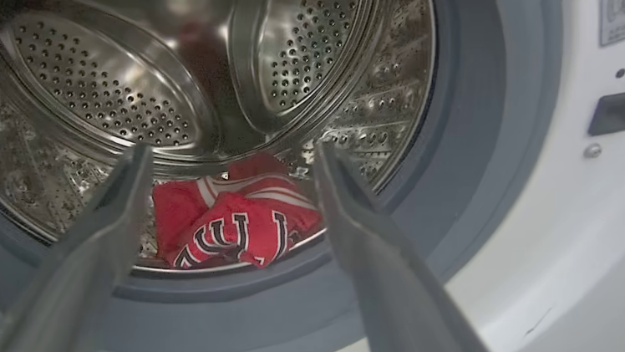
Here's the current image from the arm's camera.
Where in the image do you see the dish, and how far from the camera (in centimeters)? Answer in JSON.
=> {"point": null, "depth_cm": null}
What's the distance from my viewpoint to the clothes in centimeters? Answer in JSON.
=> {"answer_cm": 34.1}
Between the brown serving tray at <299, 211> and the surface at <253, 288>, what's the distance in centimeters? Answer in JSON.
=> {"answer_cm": null}
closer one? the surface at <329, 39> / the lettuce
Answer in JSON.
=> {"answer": null}
